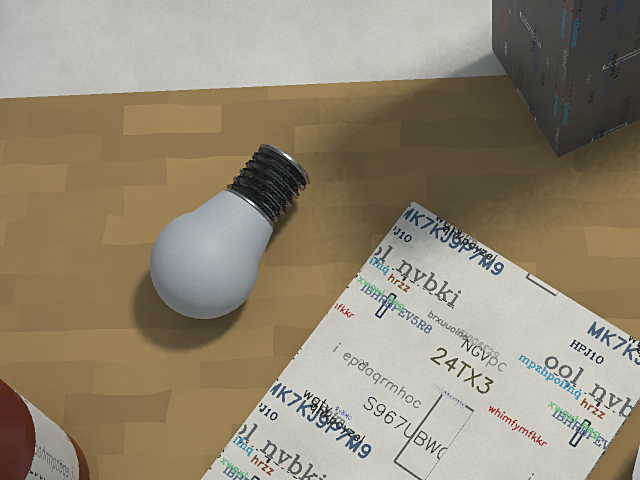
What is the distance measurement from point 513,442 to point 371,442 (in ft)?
0.174

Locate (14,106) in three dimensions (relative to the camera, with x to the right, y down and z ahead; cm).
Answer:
(-13.6, -5.9, 58.3)

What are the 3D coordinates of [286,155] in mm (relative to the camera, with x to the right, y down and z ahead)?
(-13, -33, 520)

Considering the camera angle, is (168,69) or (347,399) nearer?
(347,399)

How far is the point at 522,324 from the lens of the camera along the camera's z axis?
50.6 cm

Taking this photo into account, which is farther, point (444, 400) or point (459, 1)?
point (459, 1)

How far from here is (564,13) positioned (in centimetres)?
44.8

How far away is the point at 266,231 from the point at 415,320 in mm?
68

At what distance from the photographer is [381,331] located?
1.678 ft

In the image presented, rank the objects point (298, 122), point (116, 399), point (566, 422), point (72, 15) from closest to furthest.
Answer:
point (566, 422) < point (116, 399) < point (298, 122) < point (72, 15)

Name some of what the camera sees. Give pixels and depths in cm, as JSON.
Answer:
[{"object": "bulb", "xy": [225, 238], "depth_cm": 50.3}]

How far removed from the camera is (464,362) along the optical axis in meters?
0.503

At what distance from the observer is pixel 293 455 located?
497 millimetres

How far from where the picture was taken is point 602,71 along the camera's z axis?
0.488 meters

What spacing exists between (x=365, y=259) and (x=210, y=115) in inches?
3.81

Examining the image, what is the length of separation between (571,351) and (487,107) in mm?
116

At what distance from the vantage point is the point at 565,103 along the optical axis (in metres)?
0.498

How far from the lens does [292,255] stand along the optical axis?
53.9cm
